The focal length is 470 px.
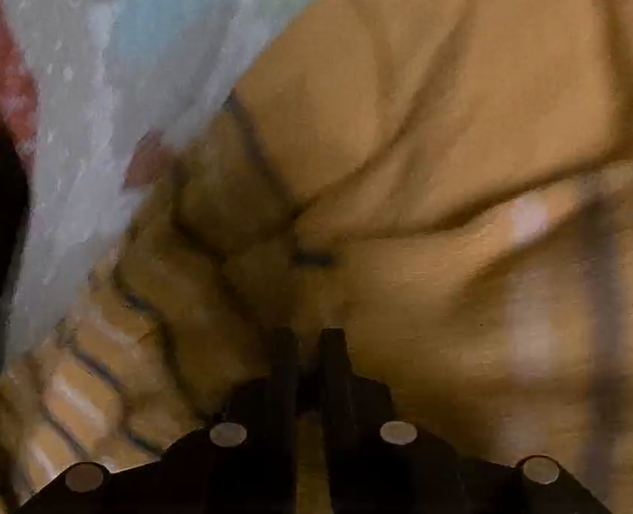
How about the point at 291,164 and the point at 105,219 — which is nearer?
the point at 291,164

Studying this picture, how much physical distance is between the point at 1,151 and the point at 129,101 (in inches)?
49.30

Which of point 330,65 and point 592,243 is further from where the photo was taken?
point 330,65

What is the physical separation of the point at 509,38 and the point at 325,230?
3.54 inches

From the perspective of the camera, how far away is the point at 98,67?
274 mm

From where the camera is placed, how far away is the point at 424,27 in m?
0.14

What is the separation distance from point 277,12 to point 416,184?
11.8cm

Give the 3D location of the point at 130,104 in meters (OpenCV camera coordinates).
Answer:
(-0.118, -0.095, 0.266)

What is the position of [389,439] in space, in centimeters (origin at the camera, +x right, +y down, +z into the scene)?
(1.3, 3.3, 7.9)

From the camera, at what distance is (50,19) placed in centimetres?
26.7

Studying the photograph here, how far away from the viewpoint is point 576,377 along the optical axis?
0.345ft

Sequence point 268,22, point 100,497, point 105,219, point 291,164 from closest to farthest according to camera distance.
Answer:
point 100,497 < point 291,164 < point 268,22 < point 105,219

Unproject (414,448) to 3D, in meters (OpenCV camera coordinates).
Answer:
(0.017, 0.034, 0.076)

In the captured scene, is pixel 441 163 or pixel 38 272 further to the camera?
pixel 38 272

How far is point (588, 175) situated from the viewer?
11.5 centimetres

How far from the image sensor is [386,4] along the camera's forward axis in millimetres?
152

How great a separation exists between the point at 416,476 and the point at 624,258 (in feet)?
0.27

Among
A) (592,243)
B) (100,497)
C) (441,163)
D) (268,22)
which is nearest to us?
(100,497)

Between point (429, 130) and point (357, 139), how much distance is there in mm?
26

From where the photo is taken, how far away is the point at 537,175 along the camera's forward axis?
12.4cm

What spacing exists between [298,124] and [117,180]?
0.15m

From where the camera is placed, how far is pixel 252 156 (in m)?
0.18

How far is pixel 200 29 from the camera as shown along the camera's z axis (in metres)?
0.22
